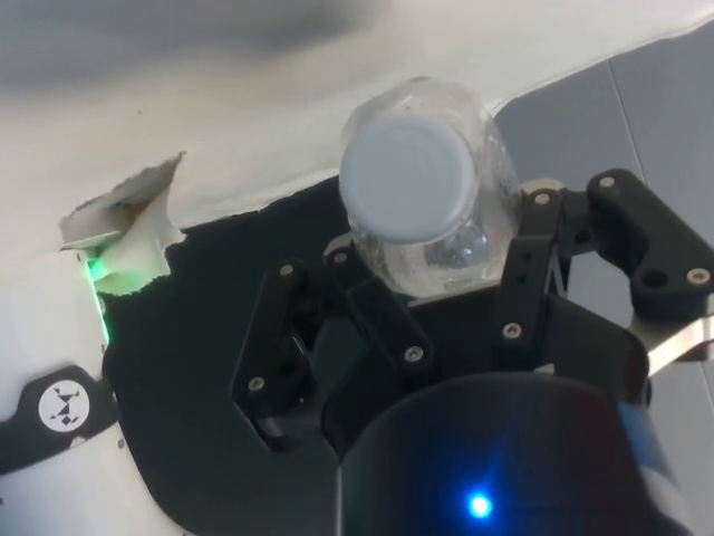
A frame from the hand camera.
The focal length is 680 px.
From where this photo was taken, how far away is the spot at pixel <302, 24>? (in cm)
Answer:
23.1 centimeters
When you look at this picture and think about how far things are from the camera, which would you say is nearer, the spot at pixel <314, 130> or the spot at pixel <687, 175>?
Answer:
the spot at pixel <314, 130>
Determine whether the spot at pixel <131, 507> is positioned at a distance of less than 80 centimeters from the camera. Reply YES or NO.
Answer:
YES
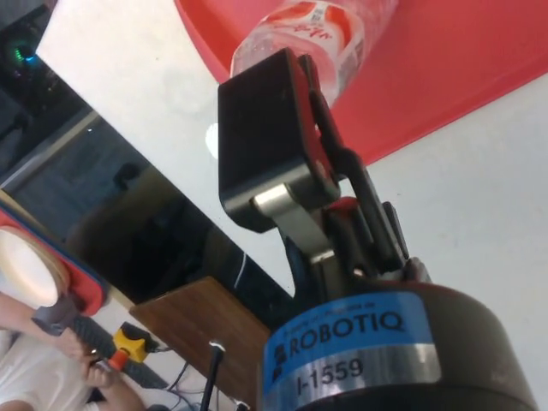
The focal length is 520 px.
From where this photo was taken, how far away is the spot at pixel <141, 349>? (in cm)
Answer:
133.5 centimeters
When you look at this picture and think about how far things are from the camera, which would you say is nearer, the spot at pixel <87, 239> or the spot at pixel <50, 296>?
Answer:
the spot at pixel <50, 296>
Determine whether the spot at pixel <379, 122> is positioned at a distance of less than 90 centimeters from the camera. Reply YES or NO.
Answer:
YES
